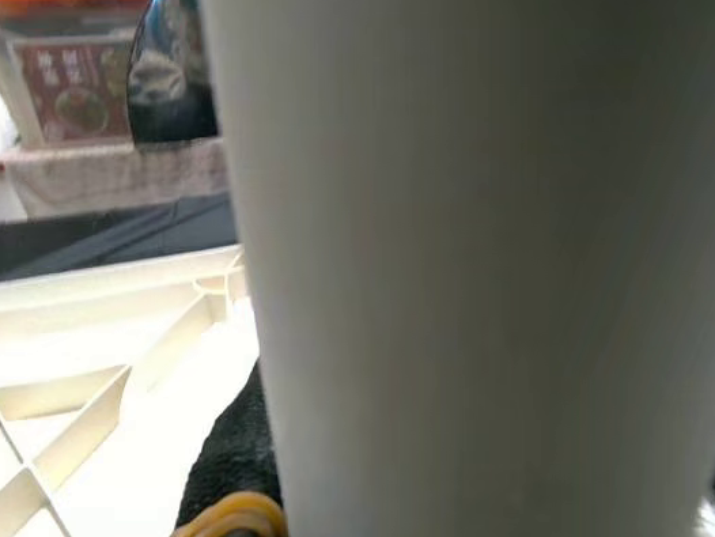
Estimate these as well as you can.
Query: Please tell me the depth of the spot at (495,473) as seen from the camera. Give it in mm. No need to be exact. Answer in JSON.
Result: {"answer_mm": 56}
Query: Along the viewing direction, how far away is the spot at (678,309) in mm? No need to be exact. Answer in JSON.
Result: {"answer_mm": 49}
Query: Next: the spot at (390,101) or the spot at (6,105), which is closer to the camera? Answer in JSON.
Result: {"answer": "spot at (390,101)"}
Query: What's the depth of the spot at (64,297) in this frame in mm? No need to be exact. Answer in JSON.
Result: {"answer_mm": 506}
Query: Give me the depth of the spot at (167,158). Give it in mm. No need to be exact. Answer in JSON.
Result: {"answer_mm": 1058}
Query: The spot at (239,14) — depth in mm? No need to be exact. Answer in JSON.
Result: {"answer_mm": 48}
